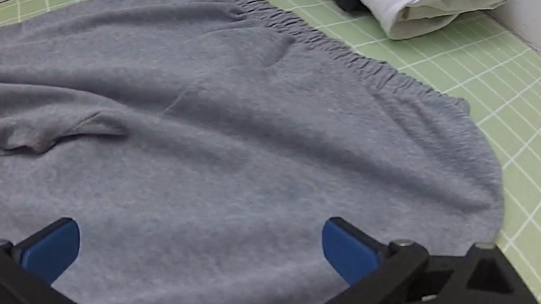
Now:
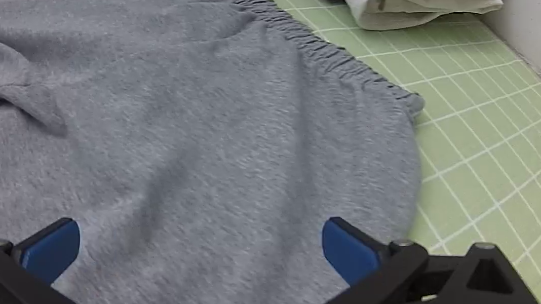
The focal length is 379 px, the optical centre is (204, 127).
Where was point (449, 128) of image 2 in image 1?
[491, 129]
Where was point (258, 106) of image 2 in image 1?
[327, 137]
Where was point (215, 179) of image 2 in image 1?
[308, 220]
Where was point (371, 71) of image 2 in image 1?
[417, 82]
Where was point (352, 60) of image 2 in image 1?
[397, 73]
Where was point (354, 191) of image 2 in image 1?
[433, 208]
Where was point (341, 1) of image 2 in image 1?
[365, 13]
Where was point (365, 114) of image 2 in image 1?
[429, 130]
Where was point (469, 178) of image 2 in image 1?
[519, 174]
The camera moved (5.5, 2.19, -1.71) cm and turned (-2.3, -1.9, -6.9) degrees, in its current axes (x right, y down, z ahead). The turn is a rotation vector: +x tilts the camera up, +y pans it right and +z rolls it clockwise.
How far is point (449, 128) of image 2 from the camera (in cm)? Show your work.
Same point in image 1: (491, 129)
Lens distortion: too large to triangulate
Depth: about 28.1 cm
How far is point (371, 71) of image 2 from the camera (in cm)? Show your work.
Same point in image 1: (417, 82)
Lens distortion: too large to triangulate
Depth: about 29.6 cm
